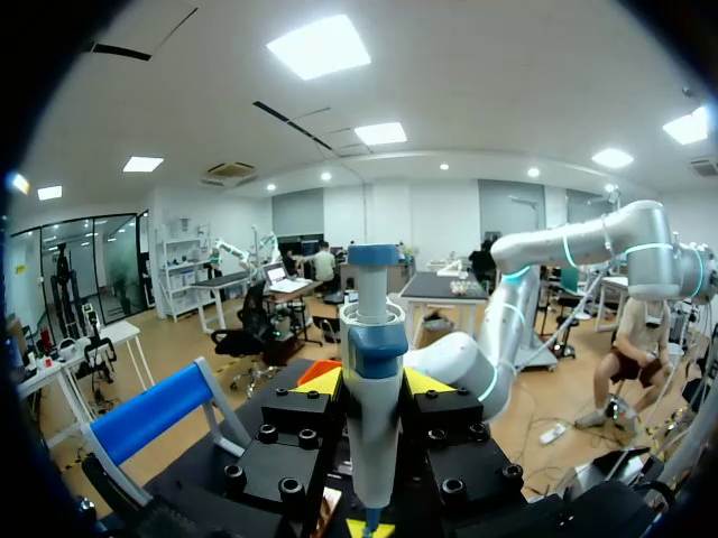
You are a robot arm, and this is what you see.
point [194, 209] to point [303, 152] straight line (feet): 8.6
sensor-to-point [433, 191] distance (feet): 15.9
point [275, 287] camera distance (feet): 7.2
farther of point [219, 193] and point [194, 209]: point [219, 193]
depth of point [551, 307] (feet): 11.4
